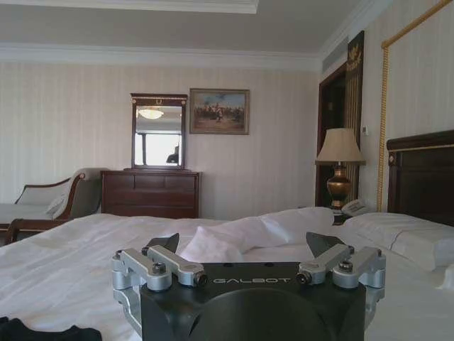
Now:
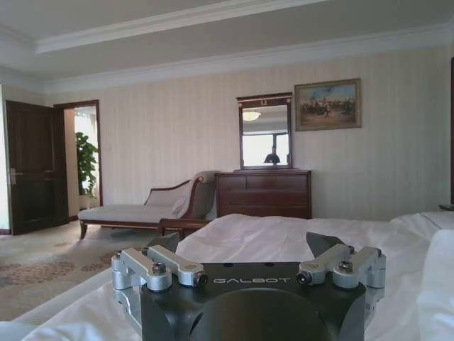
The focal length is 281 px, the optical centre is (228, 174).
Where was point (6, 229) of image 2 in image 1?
out of view
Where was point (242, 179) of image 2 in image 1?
[130, 178]
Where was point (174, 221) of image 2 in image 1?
[31, 221]
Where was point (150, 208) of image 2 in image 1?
[21, 207]
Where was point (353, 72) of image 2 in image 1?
[243, 83]
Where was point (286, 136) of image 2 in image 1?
[179, 137]
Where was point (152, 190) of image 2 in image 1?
[26, 186]
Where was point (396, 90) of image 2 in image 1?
[278, 104]
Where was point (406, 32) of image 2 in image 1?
[287, 55]
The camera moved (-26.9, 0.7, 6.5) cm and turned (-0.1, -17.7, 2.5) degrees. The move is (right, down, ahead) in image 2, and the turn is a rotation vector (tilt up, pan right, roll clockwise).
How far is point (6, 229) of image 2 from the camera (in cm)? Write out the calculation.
Match in image 1: out of view, so can't triangulate
Estimated depth ≈ 407.4 cm
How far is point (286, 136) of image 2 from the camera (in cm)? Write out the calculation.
Match in image 1: (179, 137)
Lens distortion: small
With the camera's turn undone = (179, 137) rotated by (0.1, 17.7, -2.5) degrees = (265, 137)
Shift in x = 265 − 286 = -21 px
Pixels from centre = 265 − 228 = 37 px
Depth = (focal length × move right − pixels from centre × move ahead) ÷ shift = (281 × (-26.9) − 37 × 6.5) ÷ (-21) = (-7558.9 − 240.5) ÷ (-21) = -7799.4 ÷ (-21) = 371.4 cm
